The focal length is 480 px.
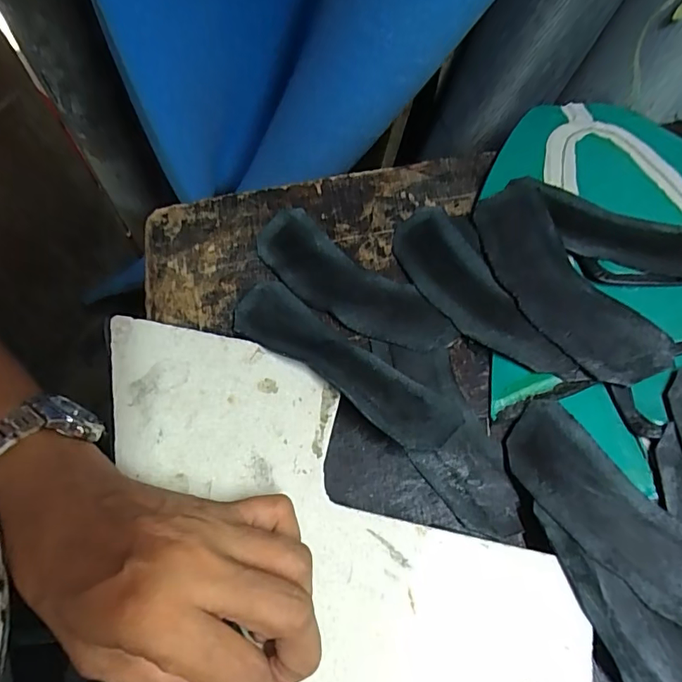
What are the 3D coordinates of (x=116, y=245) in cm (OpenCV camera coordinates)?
(-48.1, -20.3, 102.8)

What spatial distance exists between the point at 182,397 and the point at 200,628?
0.127 m

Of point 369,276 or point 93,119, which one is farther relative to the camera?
point 93,119

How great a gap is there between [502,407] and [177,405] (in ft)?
0.604

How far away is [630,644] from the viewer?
0.210m

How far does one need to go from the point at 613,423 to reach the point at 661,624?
96mm

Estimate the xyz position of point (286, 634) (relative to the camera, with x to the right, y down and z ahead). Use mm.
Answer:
(-20, 108, 173)

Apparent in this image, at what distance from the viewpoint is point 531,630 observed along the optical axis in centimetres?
21.1

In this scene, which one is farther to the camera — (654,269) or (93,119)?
(93,119)

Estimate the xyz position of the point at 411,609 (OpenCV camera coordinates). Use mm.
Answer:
(32, 123, 215)

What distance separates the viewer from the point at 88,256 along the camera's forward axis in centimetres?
99.2

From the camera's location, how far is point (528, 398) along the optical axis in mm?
276

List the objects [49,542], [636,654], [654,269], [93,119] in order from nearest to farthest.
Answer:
1. [49,542]
2. [636,654]
3. [654,269]
4. [93,119]

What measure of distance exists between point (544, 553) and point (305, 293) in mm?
200

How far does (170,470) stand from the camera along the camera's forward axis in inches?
9.63

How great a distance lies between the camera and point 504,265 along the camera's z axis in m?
0.312

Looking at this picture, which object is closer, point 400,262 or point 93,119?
point 400,262

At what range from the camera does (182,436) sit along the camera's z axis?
252 mm

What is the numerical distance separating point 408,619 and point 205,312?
0.700 feet

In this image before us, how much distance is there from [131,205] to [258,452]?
0.879 meters

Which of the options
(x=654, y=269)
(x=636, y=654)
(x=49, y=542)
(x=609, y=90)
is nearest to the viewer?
(x=49, y=542)

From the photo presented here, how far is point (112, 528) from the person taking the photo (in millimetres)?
183

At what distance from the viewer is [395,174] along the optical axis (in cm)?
36.8
